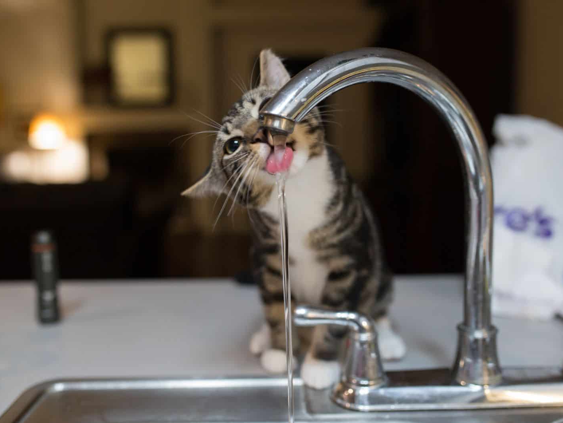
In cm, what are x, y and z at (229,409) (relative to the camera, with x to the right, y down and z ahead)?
(-6, 21, 60)

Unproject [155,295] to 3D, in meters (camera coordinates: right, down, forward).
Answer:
(-0.23, 0.15, 1.01)

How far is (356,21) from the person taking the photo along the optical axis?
5.16m

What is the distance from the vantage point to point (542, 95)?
94.6 inches

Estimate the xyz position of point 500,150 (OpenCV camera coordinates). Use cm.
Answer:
(34, -9, 86)

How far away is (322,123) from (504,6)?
2401 mm

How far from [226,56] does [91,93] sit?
1.35 meters

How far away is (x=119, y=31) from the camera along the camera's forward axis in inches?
207

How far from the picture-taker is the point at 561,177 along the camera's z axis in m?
0.84

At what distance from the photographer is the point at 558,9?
7.53 ft

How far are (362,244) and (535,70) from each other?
2.23 m

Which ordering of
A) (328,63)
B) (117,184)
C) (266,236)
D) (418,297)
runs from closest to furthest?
(328,63), (266,236), (418,297), (117,184)

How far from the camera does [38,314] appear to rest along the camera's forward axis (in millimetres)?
860

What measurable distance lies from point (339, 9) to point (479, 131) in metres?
4.92

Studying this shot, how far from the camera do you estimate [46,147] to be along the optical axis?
17.0 ft

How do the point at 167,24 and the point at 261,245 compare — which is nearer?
the point at 261,245

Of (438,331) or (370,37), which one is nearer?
(438,331)

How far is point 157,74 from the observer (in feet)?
17.3

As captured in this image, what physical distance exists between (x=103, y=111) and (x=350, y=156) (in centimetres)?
241

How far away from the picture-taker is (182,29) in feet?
17.0

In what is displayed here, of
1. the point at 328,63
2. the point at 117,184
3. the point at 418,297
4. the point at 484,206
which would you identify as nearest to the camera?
the point at 328,63

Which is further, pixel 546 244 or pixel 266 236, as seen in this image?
pixel 546 244

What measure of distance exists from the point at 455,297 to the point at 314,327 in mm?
363
